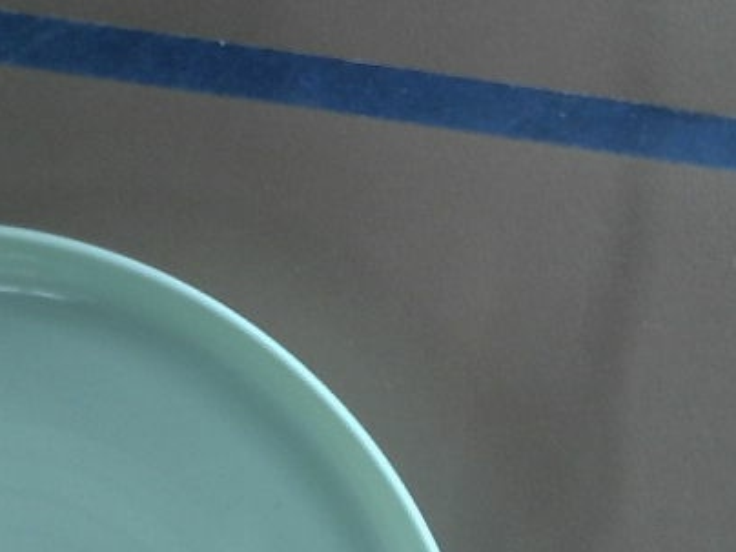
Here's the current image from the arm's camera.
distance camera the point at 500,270 157 mm
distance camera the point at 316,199 159 mm
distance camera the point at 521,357 157 mm
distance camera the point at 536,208 157 mm
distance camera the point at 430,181 158 mm
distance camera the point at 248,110 160 mm
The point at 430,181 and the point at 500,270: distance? 21 mm
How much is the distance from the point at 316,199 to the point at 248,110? 21 mm
